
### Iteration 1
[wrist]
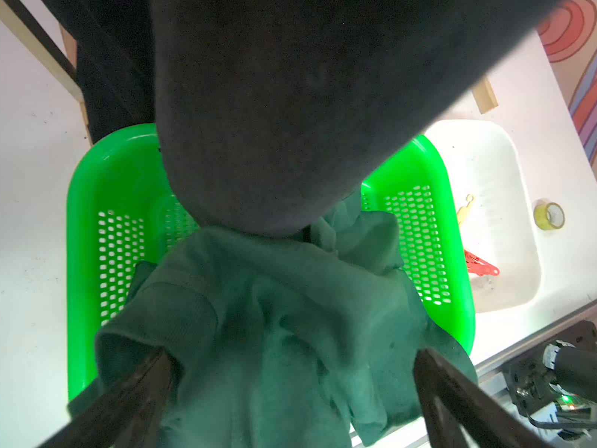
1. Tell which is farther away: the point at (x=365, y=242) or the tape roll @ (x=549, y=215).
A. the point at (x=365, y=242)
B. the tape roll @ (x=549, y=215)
B
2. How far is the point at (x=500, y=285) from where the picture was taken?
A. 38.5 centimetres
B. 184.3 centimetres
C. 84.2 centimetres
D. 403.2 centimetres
A

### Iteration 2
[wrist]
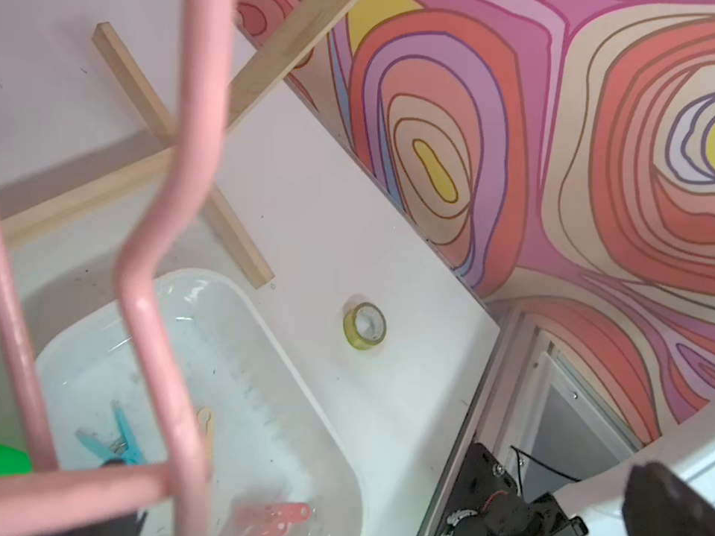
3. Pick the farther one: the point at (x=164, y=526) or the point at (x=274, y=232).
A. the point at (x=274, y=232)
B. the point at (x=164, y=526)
A
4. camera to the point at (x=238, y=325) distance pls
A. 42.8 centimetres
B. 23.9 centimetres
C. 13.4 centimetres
A
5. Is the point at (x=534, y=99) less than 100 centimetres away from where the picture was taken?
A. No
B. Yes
B
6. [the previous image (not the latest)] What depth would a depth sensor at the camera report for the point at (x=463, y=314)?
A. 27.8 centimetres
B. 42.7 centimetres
A
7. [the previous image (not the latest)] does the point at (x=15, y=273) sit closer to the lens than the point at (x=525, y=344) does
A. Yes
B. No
A
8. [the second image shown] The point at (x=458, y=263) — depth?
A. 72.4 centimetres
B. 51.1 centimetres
A
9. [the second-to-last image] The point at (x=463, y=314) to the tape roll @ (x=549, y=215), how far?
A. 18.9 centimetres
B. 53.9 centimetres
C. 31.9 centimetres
C
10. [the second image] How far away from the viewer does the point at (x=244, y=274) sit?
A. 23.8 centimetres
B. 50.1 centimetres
B
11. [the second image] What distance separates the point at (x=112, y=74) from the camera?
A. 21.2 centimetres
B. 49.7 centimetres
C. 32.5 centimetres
B
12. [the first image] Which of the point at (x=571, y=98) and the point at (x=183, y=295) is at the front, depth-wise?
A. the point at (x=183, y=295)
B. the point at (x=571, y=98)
A
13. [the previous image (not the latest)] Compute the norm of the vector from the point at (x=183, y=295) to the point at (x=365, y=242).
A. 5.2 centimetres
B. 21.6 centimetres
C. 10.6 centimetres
B
